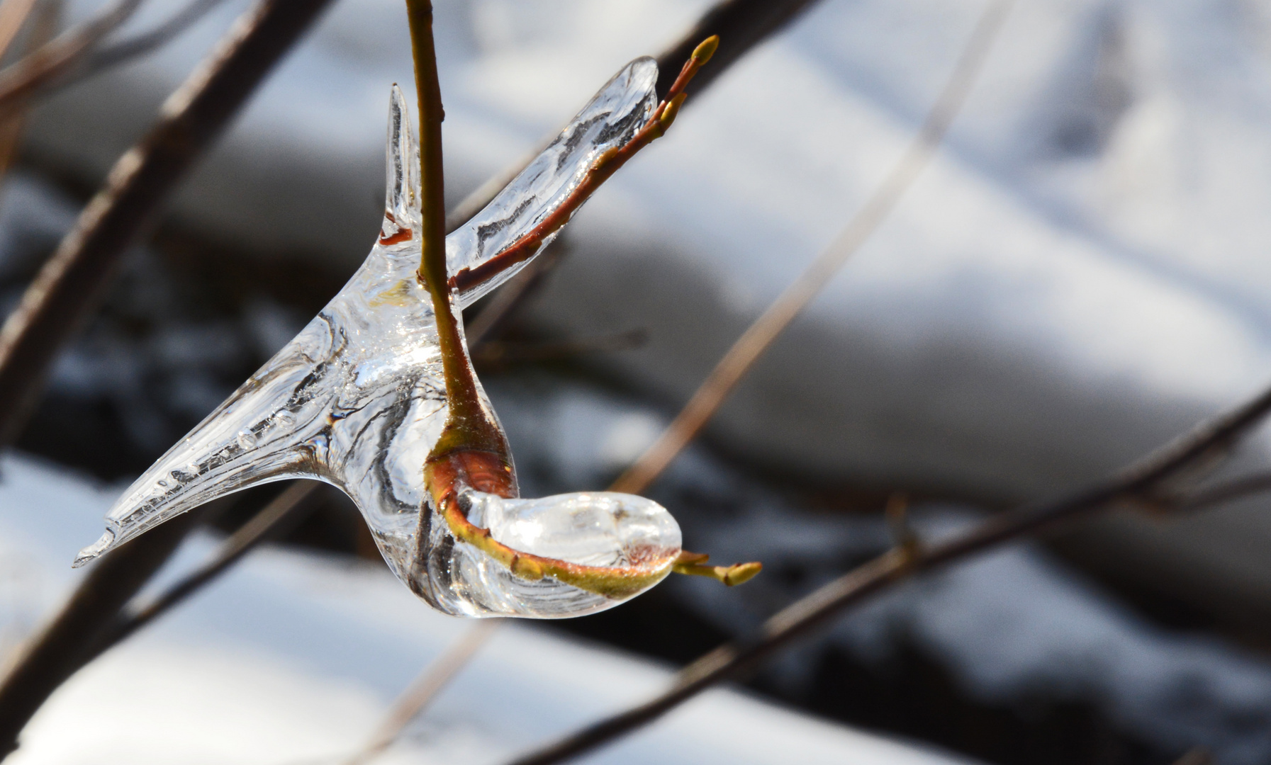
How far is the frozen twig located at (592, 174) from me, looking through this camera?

Roughly 14.3 cm from the viewpoint.

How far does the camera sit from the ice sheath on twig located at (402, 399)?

It's about 14.9 cm away.

